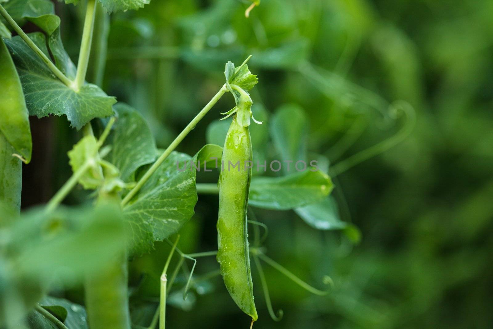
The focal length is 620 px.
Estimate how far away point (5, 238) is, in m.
0.184
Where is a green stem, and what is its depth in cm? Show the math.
Pixel: (173, 145)
Edge pixels: (121, 204), (225, 84)
Span in pixels = √((225 − 121)² + (204 − 84)²) = 159 px
Actual span ≈ 6.2 cm
Depth = focal length × actual span ÷ span in pixels = 620 × 6.2 ÷ 159 = 24.2 cm
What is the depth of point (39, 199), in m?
0.343
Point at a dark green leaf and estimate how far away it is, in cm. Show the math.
Pixel: (65, 242)
Edge pixels: (2, 254), (124, 232)
Span in pixels = √((124 − 2)² + (254 − 232)²) = 124 px
Actual span ≈ 3.5 cm
Depth = focal length × actual span ÷ span in pixels = 620 × 3.5 ÷ 124 = 17.5 cm
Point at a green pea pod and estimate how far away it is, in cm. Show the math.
Pixel: (236, 218)
Edge pixels: (234, 117), (243, 311)
Span in pixels = √((243 − 234)² + (311 − 117)²) = 194 px
Actual span ≈ 7.7 cm
Depth = focal length × actual span ÷ span in pixels = 620 × 7.7 ÷ 194 = 24.6 cm
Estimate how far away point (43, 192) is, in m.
0.346
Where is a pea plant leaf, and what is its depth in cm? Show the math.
Pixel: (54, 88)
Edge pixels: (5, 40), (94, 117)
Span in pixels = √((94 − 5)² + (117 − 40)²) = 118 px
Actual span ≈ 5.0 cm
Depth = focal length × actual span ÷ span in pixels = 620 × 5.0 ÷ 118 = 26.3 cm
